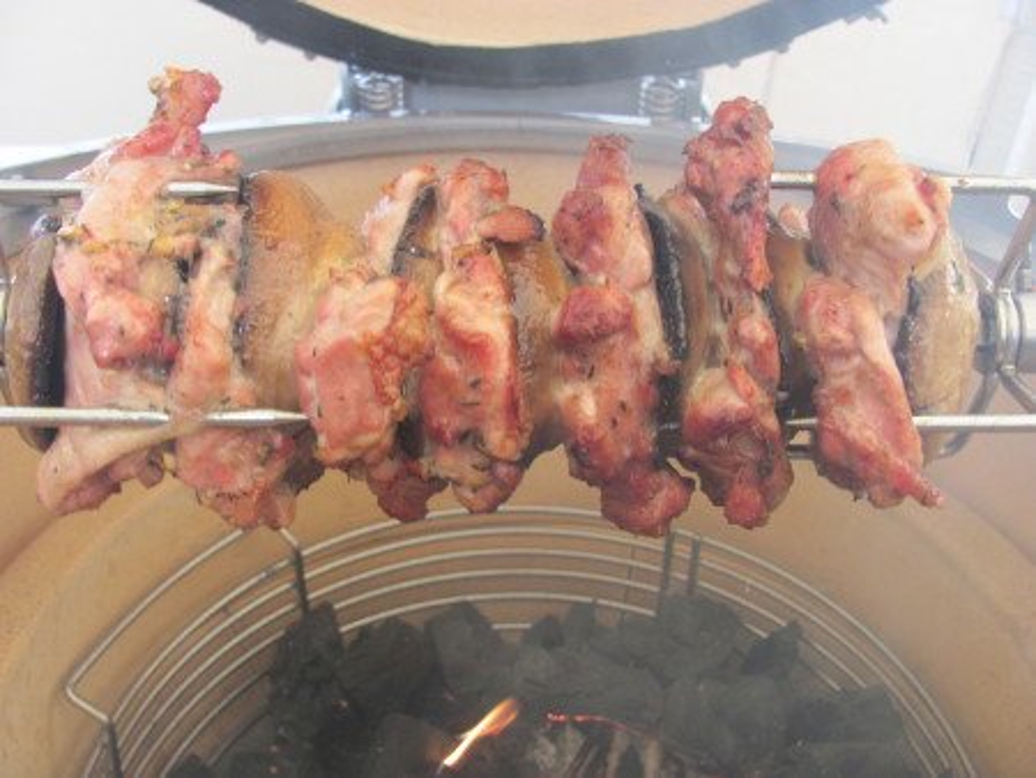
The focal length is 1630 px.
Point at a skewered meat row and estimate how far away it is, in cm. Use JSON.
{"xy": [507, 325], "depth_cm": 51.9}
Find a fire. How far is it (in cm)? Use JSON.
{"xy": [484, 728], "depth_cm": 75.7}
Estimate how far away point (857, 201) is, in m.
0.529
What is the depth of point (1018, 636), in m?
0.706
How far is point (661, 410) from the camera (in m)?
0.544
